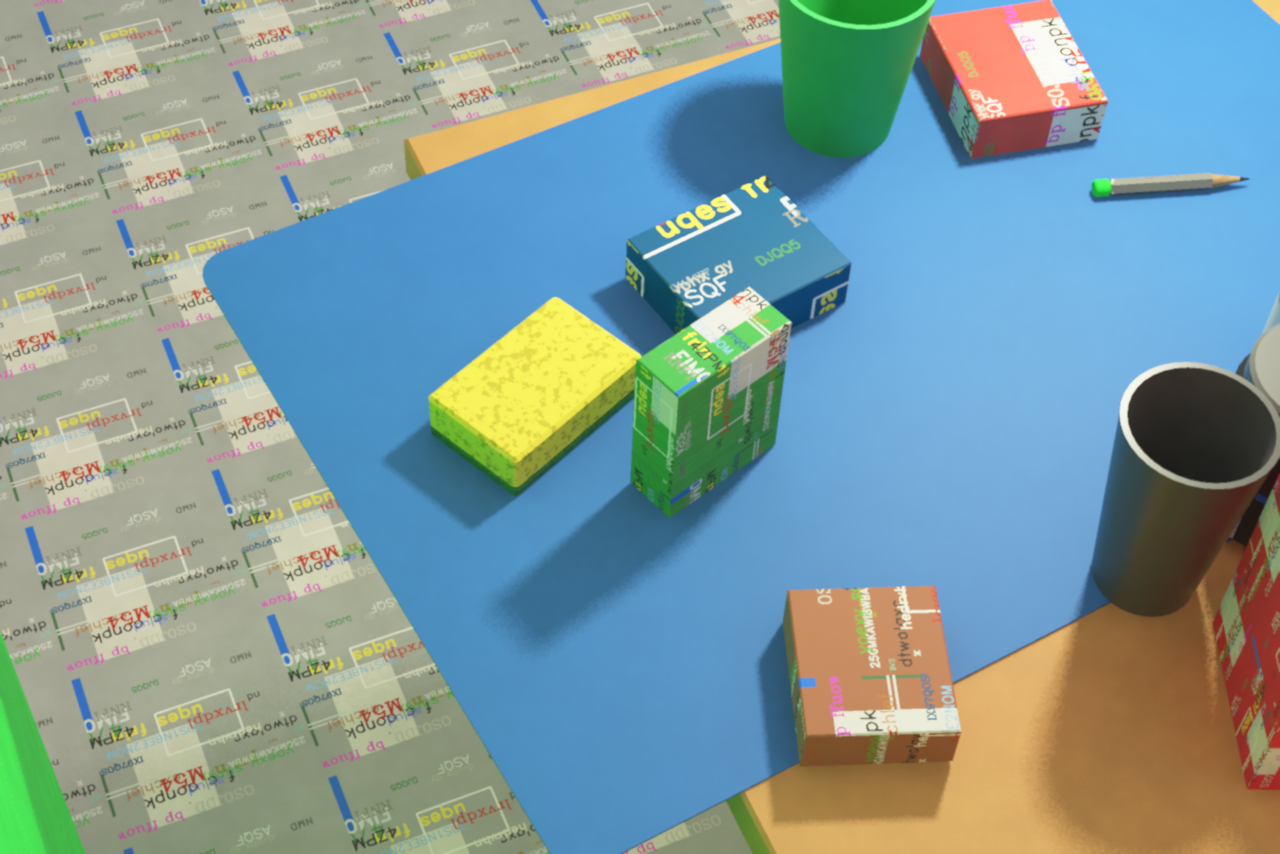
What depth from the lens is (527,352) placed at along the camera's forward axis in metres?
1.02

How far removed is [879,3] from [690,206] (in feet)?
0.51

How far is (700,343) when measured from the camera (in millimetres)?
943

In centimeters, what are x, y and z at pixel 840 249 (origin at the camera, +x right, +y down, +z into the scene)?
(10.7, -9.5, 111.0)

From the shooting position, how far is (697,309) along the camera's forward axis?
1.04m

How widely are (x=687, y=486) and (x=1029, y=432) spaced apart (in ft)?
0.59

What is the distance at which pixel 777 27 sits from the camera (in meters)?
2.26

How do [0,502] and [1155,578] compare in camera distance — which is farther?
[0,502]

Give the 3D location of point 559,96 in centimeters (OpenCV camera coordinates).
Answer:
(-8.5, -34.8, 218.4)

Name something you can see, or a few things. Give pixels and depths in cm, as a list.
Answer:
- pencil (1161,184): 113.8 cm

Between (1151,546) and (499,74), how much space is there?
1.40 meters

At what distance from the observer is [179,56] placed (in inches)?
86.79

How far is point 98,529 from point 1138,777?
1141mm

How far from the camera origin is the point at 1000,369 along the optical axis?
106.1 centimetres

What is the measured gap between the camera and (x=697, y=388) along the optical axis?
93.1 centimetres

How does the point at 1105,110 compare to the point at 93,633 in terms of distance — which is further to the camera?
the point at 93,633

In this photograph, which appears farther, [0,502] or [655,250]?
[0,502]

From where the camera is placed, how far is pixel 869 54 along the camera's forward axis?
1082mm
